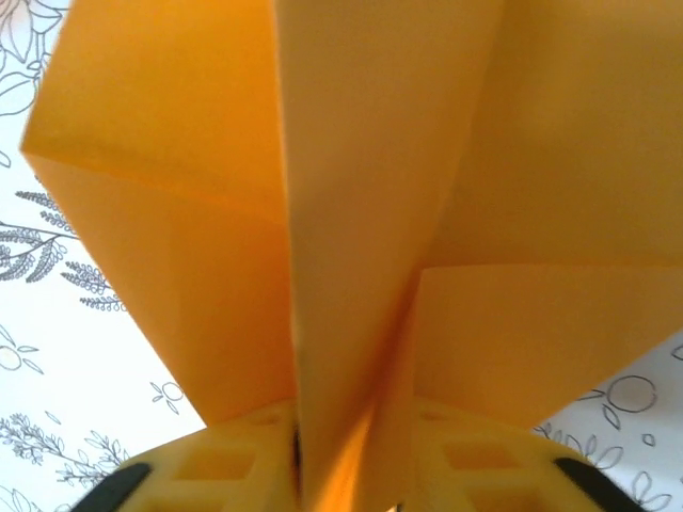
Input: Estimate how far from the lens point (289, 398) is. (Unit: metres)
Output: Point (289, 398) sits about 0.086 metres away.
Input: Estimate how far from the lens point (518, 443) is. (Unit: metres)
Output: Point (518, 443) sits about 0.067 metres away.
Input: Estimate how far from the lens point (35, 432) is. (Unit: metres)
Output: Point (35, 432) sits about 0.125 metres away.
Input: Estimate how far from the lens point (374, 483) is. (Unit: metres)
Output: Point (374, 483) sits about 0.085 metres away.
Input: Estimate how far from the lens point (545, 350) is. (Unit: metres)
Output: Point (545, 350) sits about 0.080 metres away.
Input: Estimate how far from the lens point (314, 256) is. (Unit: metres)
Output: Point (314, 256) sits about 0.063 metres away.
